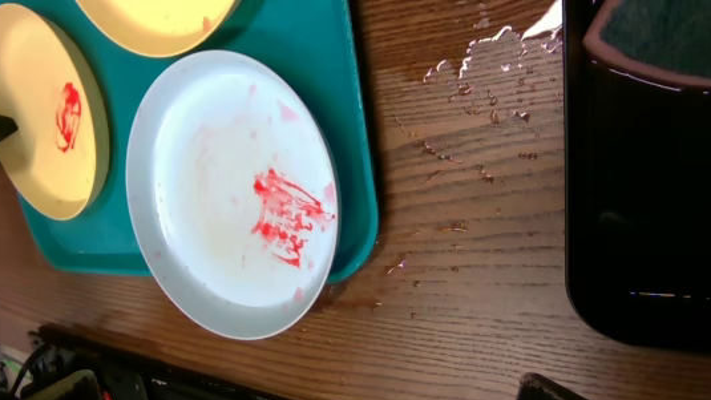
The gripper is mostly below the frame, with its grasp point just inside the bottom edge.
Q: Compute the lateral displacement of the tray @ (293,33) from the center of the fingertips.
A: left: 9 mm
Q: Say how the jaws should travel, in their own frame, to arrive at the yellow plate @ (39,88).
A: left: 251 mm / up: 32 mm / forward: 346 mm
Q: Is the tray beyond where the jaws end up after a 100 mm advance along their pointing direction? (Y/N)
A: Y
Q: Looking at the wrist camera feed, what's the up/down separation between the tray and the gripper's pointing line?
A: up: 75 mm
